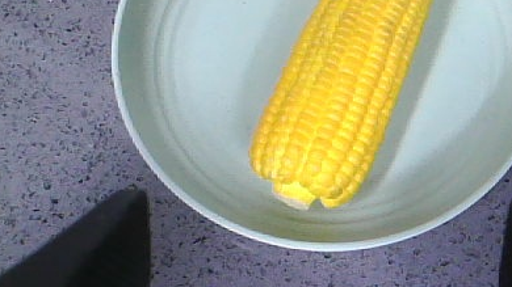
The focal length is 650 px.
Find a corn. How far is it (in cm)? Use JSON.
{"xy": [324, 118], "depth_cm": 25.4}
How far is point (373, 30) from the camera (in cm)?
26.7
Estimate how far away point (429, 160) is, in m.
0.290
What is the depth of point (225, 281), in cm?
27.8
